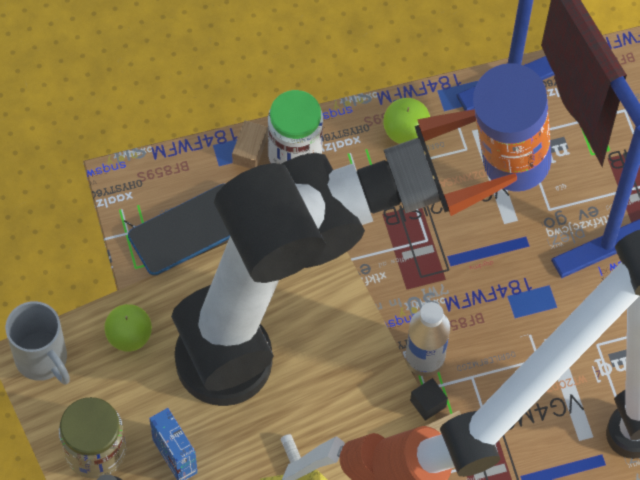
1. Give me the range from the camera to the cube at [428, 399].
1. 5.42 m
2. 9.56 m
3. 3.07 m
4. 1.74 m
3.
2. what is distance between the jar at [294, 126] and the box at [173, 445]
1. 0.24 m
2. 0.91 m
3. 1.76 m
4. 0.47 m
4.
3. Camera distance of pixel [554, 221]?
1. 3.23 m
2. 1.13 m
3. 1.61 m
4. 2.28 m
1.
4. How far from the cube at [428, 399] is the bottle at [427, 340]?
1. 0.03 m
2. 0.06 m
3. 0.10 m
3.
